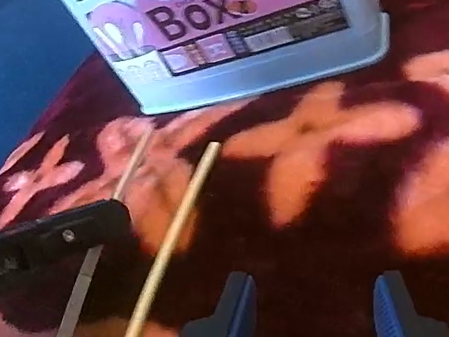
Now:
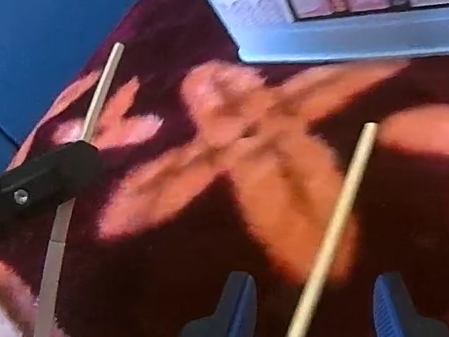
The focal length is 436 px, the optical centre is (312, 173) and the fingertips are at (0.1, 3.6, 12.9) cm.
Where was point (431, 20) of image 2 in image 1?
[272, 60]
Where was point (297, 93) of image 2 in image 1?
[174, 130]
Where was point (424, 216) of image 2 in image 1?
[241, 199]
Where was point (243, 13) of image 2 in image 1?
[136, 74]
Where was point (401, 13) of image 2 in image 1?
[246, 59]
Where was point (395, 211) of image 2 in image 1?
[223, 199]
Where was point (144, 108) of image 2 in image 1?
[71, 157]
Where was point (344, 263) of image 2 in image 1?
[187, 240]
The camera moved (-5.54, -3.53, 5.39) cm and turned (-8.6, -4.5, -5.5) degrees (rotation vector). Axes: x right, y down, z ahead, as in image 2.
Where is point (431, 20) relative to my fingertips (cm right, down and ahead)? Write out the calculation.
Match in image 1: (272, 60)
Lens distortion: too large to triangulate
Estimated depth ≈ 19.4 cm
Right of the camera ≈ 5.7 cm
Down from the camera ≈ -7.3 cm
From the fingertips = (right, down, depth) - fingertips = (5.7, -7.3, 19.4) - (0.1, 3.6, 12.9) = (5.6, -10.9, 6.5) cm
Would the fingertips close on that exact spot? no
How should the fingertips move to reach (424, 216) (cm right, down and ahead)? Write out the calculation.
Match in image 1: (241, 199)
Lens distortion: small
Without the rotation = (241, 199) rotated by (8.6, 4.5, 5.5) degrees = (277, 128)
Shift in x = 277 - 424 = -147 px
Pixels from centre = 277 - 312 = -35 px
Depth = (focal length × move right - pixels from centre × move ahead) / shift = (436 × (-5.54) - (-35) × 5.39) / (-147) = (-2415.44 - (-188.65)) / (-147) = -2226.79 / (-147) = 15.1 cm
Right of the camera = (x - centre x) × depth / focal length = (424 - 312) × 15.1 / 436 = 3.9 cm
Down from the camera = (y - centre y) × depth / focal length = (216 - 173) × 15.1 / 436 = 1.5 cm
From the fingertips = (right, down, depth) - fingertips = (3.9, 1.5, 15.1) - (0.1, 3.6, 12.9) = (3.8, -2.1, 2.2) cm
Would the fingertips close on that exact spot? no
